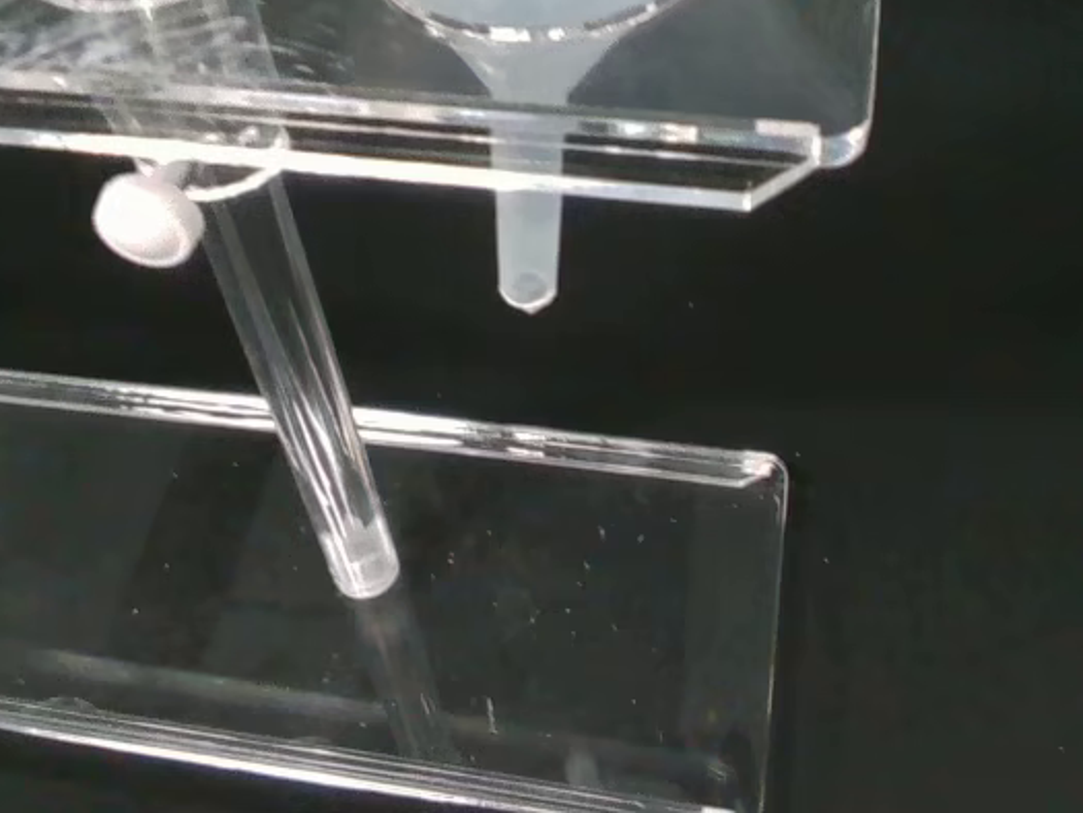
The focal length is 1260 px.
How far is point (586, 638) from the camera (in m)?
0.296
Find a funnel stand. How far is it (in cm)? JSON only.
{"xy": [675, 609], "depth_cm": 30.0}
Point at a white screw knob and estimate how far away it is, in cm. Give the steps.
Pixel: (149, 215)
Edge pixels: (114, 176), (180, 263)
Span in pixels = √((180 - 114)² + (263 - 176)²) = 109 px
True span ≈ 1.5 cm
Distance = focal length × true span / span in pixels = 1260 × 1.5 / 109 = 17.3 cm
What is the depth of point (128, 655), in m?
0.301
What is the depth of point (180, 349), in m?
0.367
